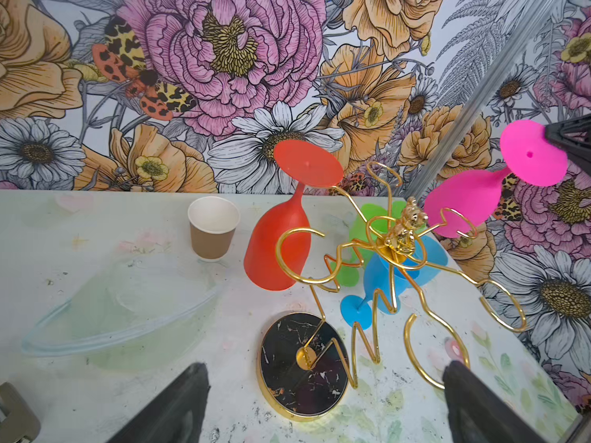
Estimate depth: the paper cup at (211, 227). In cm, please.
47.6 cm
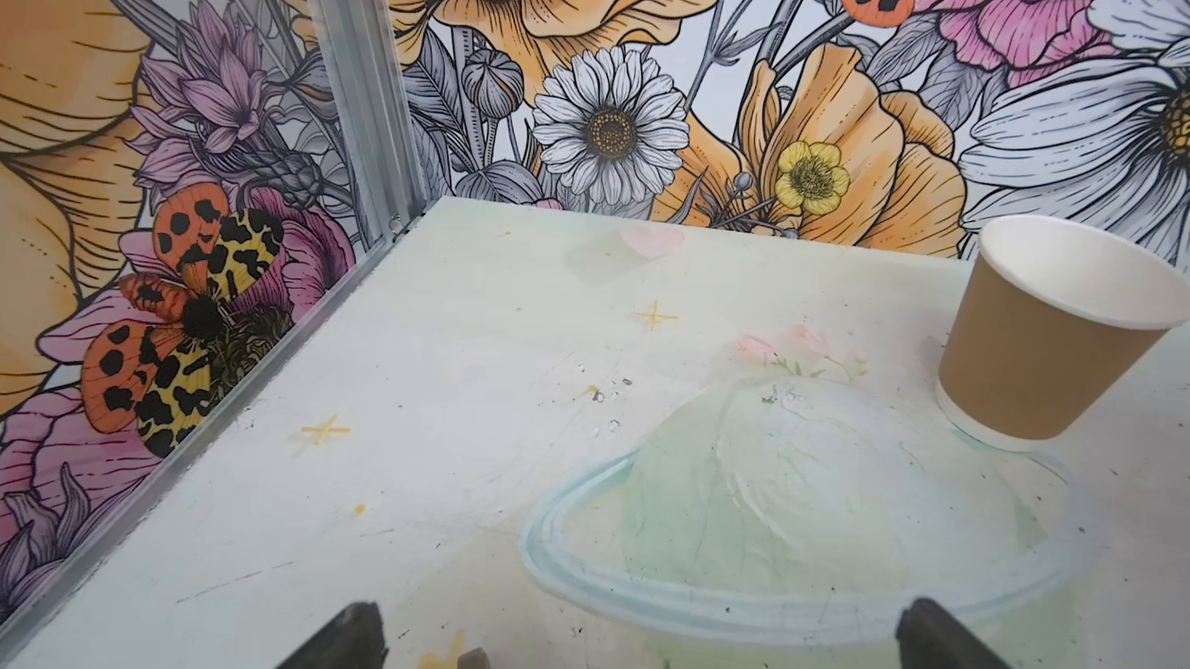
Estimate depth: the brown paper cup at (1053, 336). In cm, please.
23.2 cm
